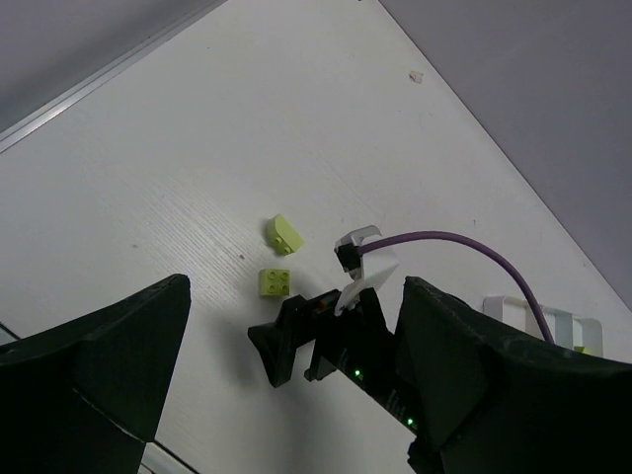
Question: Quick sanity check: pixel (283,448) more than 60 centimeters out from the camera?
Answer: no

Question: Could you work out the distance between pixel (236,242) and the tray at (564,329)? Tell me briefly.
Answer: Roughly 61.5 centimeters in a straight line.

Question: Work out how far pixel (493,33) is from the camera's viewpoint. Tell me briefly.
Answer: 59.2 centimeters from the camera.

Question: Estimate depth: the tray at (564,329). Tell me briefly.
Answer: Looks like 69.5 centimeters.

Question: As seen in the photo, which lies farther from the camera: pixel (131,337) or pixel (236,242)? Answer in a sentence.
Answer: It would be pixel (236,242).

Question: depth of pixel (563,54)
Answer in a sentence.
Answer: I'd say 55.8 centimeters.

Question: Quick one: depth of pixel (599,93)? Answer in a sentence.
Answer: The camera is 56.6 centimeters from pixel (599,93).

